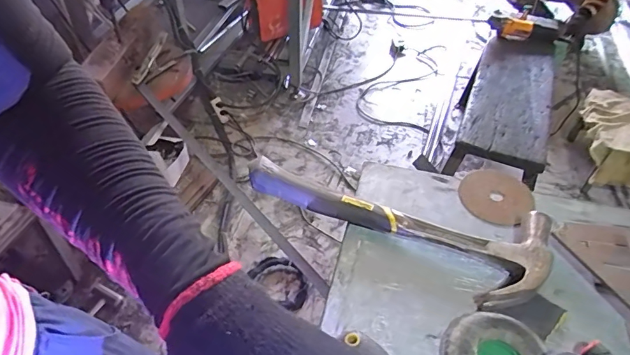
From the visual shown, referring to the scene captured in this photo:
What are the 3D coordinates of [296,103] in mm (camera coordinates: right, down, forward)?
(-88, -357, 2142)

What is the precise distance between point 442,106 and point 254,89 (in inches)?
37.58

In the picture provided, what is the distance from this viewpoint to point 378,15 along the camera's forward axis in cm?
277.7

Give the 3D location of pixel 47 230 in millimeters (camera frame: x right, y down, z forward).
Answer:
(-741, 147, 1223)

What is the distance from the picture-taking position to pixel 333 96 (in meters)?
2.21

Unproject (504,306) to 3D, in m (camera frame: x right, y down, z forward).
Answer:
(0.175, 0.119, 0.409)

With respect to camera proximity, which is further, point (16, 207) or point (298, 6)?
point (298, 6)

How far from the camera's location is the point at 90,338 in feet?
1.32

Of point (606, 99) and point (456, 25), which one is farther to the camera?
point (456, 25)

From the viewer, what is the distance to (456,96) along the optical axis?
2250 mm

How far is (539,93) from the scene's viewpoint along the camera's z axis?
1509 millimetres

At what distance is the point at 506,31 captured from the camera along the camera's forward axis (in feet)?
5.66

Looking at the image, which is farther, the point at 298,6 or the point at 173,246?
the point at 298,6

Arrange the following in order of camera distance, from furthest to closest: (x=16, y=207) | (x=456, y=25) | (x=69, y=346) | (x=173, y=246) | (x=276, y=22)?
(x=456, y=25), (x=276, y=22), (x=16, y=207), (x=69, y=346), (x=173, y=246)

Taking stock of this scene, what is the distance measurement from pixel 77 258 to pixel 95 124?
1.10m

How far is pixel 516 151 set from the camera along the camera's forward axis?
127.0cm

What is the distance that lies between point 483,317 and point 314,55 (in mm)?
2279

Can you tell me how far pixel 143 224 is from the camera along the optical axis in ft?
0.85

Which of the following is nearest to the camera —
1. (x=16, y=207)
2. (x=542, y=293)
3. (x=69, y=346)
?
(x=69, y=346)

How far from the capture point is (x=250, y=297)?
0.767ft

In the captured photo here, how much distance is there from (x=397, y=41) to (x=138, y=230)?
261.1 cm

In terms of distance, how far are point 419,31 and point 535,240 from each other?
2.44m

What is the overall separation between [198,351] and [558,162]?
7.090 ft
